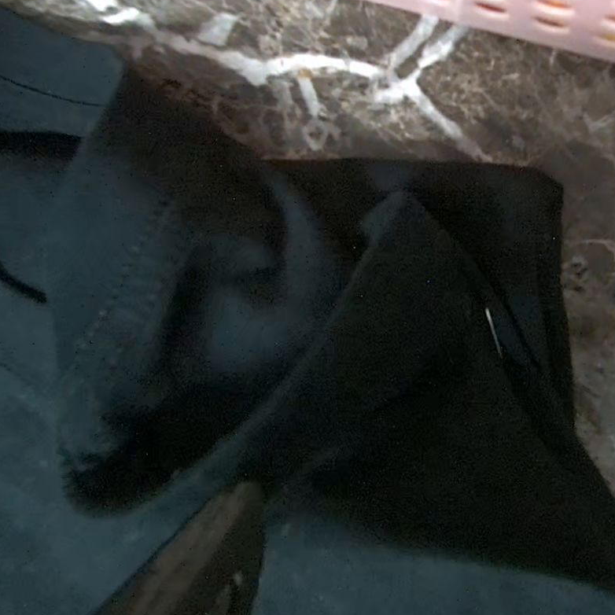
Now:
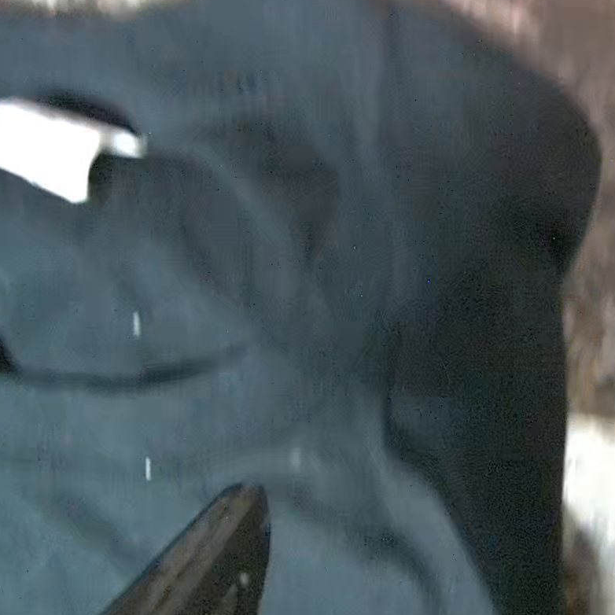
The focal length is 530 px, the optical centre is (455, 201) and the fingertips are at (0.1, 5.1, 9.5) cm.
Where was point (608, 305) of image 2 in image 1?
[581, 421]
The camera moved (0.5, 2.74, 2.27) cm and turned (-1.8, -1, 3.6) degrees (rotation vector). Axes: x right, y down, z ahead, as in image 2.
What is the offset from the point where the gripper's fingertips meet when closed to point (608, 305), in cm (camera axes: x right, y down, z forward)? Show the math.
Match in image 1: (581, 421)
Lens distortion: small, but non-square pixels can throw off triangulation
Depth by eye ≈ 12.7 cm
Right of the camera ≈ 3.7 cm
Down from the camera ≈ 2.3 cm
Offset = (right, down, depth) − fingertips = (3.7, 2.3, 12.7) − (0.1, 5.1, 9.5) = (3.6, -2.8, 3.2) cm
If I closed now, would that point be between the fingertips? no
